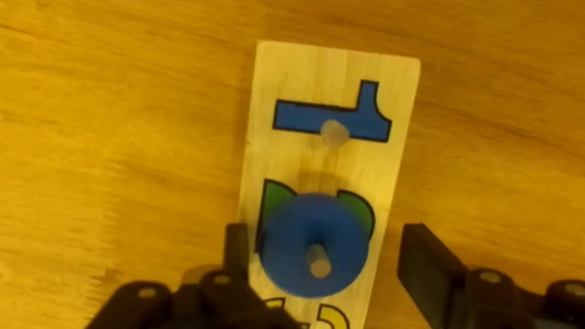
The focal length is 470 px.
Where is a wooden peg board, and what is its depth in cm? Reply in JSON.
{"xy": [315, 82], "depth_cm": 15.4}
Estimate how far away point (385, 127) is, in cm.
16.1
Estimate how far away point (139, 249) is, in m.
0.18
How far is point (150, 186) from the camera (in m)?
0.17
